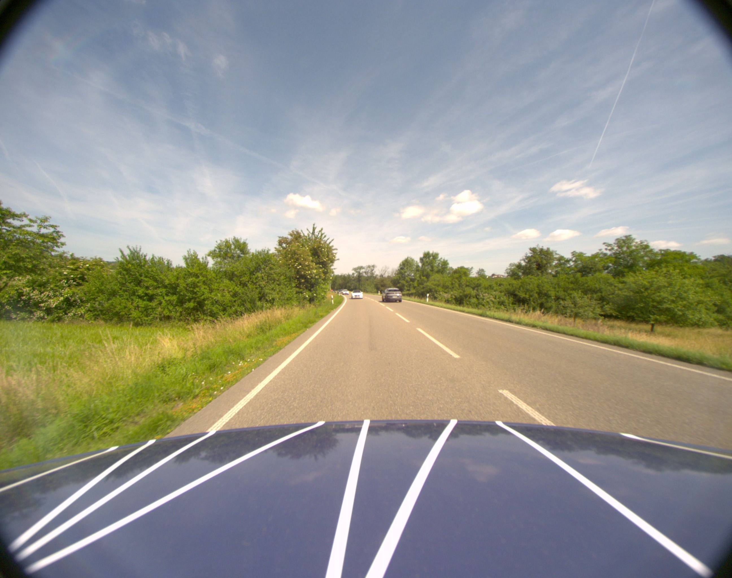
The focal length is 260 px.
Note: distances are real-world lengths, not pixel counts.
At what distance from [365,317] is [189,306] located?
33.6 feet

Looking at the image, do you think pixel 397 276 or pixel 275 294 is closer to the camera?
pixel 275 294

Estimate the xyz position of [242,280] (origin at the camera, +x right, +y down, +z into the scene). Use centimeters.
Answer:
(-801, -72, 1648)

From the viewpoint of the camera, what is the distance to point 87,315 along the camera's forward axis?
45.9 ft

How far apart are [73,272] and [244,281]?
13294mm

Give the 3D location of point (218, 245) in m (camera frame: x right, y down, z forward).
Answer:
(-10.49, -3.24, 18.12)

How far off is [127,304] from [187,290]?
292cm

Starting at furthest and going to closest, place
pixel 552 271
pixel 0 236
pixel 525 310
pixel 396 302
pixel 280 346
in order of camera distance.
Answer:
pixel 552 271 > pixel 525 310 > pixel 396 302 > pixel 0 236 > pixel 280 346

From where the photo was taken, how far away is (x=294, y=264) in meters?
21.3

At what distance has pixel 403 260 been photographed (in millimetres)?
73640

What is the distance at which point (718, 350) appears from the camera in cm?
1455

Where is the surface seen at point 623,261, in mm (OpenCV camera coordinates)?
(38955, -4673, 39127)

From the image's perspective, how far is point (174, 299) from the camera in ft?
49.3

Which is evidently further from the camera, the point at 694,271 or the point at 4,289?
the point at 694,271

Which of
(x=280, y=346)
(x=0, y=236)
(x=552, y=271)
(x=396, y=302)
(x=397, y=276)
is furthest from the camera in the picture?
(x=397, y=276)

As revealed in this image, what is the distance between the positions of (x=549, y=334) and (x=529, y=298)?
29746mm

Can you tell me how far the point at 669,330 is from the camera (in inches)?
889

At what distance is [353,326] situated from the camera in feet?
37.3

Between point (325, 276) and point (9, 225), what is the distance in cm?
1962

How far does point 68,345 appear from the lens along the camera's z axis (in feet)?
31.4

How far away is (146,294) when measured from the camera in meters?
14.7

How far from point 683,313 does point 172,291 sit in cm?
3450

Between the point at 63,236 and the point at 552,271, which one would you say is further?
the point at 552,271
